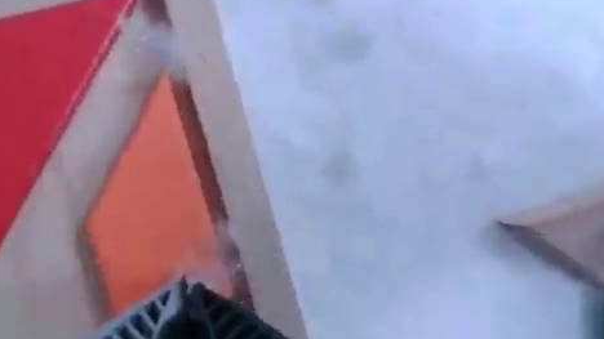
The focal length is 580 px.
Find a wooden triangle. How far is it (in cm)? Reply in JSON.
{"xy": [581, 232], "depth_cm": 14.0}
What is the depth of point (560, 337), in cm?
14.5
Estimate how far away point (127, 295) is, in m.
0.127
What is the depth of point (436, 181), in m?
0.138
